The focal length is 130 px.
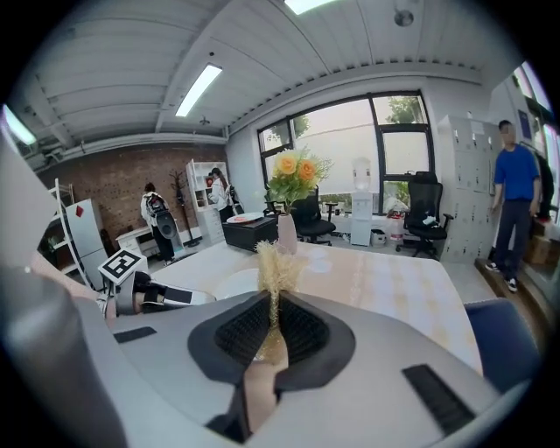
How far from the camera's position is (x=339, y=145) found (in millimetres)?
2068

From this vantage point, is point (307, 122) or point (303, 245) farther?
point (307, 122)

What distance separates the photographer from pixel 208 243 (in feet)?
9.070

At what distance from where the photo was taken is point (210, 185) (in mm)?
2983

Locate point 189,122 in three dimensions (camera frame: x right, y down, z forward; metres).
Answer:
(-1.873, -2.254, 2.091)

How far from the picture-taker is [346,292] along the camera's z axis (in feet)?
0.757

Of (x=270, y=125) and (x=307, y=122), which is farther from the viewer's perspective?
(x=270, y=125)

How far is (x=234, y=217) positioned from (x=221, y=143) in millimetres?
3600

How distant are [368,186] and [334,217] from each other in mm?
744

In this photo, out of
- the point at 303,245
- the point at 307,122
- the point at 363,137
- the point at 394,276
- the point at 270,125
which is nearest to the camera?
the point at 394,276

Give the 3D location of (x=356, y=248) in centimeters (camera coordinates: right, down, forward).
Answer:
(121.0, 32.5, 180.7)

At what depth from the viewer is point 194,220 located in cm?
282.7

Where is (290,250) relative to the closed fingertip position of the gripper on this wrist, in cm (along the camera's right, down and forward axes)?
(5.2, 2.2, 29.9)

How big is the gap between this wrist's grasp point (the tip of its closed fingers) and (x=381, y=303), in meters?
0.232

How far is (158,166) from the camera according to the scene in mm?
2084

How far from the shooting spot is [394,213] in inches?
65.86

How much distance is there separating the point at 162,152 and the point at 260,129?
2.316 meters

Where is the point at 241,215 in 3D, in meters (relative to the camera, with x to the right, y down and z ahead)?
(-0.149, -0.047, 0.557)

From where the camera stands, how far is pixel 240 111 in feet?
7.562

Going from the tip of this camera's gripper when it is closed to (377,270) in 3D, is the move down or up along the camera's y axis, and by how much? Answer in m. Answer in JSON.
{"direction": "down", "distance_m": 0.055}

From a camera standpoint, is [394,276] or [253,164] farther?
[253,164]

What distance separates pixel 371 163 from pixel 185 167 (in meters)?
3.778

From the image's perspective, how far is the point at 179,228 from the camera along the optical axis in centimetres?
256.8

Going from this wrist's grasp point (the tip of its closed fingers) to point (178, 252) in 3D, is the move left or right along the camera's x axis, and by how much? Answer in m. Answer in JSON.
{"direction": "left", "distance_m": 1.974}

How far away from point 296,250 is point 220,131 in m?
4.003

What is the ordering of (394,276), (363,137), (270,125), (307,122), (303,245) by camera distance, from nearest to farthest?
(394,276)
(303,245)
(363,137)
(307,122)
(270,125)

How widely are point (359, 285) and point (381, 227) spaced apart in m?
2.087
